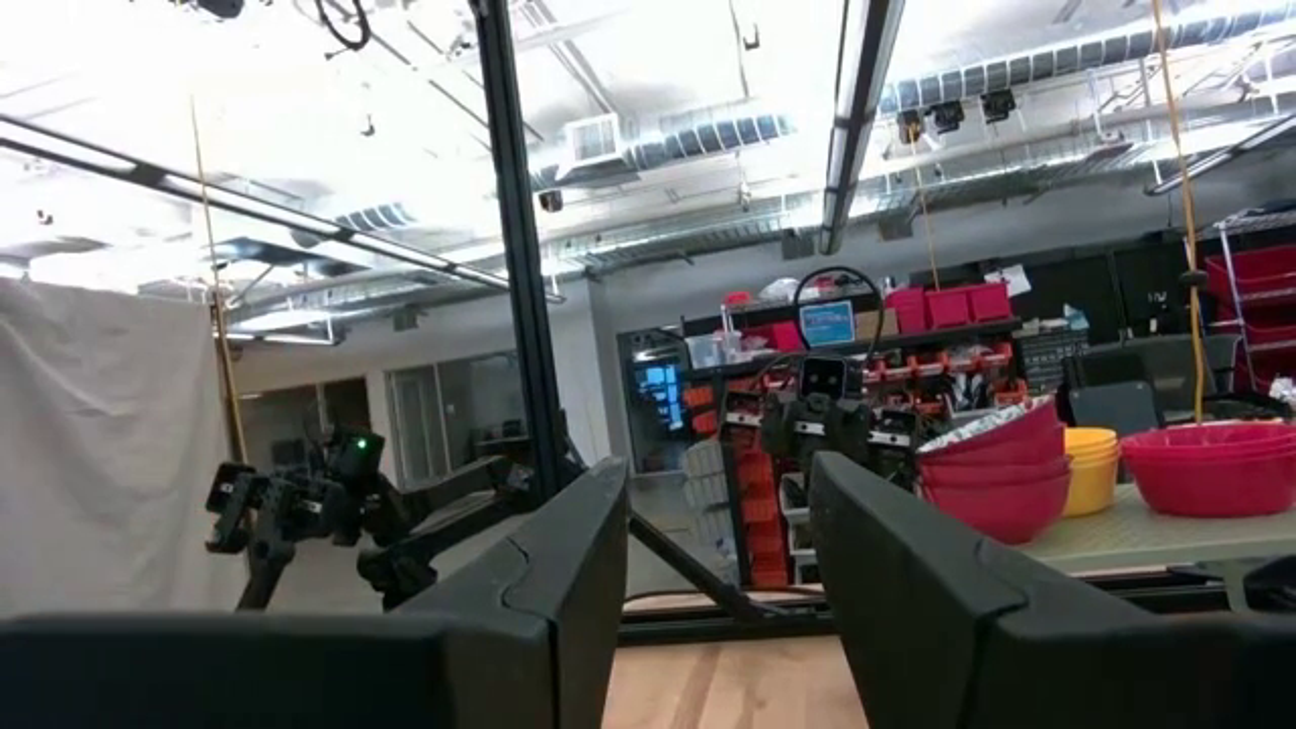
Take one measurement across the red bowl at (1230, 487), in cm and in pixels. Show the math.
True size ≈ 4.4 cm
Edges: (1211, 463), (1211, 518)
Apparent size = 518 - 463 = 55 px
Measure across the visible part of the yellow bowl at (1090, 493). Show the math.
True size ≈ 4.5 cm
Edges: (1087, 512), (1095, 462)
Apparent size = √((1095 - 1087)² + (512 - 462)²) = 51 px
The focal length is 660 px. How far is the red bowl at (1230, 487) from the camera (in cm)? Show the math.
Distance = focal length · true size / apparent size = 660 · 4.4 / 55 = 52.8 cm
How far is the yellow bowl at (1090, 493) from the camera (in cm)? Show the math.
Distance = focal length · true size / apparent size = 660 · 4.5 / 51 = 58.2 cm
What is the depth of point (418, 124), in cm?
349.0
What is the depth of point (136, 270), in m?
3.853
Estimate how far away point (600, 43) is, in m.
3.108
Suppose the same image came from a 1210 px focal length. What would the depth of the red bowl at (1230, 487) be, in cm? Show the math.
Distance = focal length · true size / apparent size = 1210 · 4.4 / 55 = 96.8 cm
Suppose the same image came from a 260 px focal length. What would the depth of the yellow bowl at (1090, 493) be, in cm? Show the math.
Distance = focal length · true size / apparent size = 260 · 4.5 / 51 = 22.9 cm
